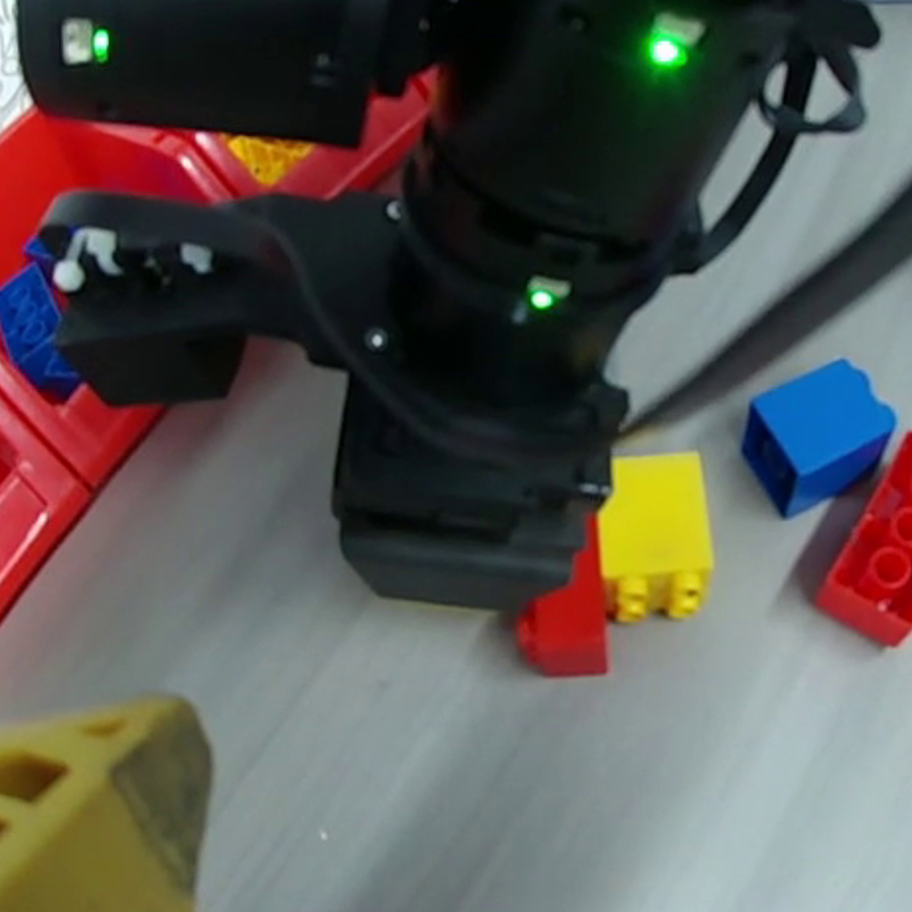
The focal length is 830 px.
Pick right or left: where is the blue block at (818, 433) relative to the yellow brick at (658, 532) in the photo?
1) left
2) right
=> 2
Which way across the photo must the red brick at (567, 618) be dragged so that it reaches the blue block at (818, 433)? Pick right or left.
1) left
2) right
=> 2
Determine whether the blue block at (818, 433) is down or up from the red brick at (567, 618) in the image.
1) up
2) down
=> 1
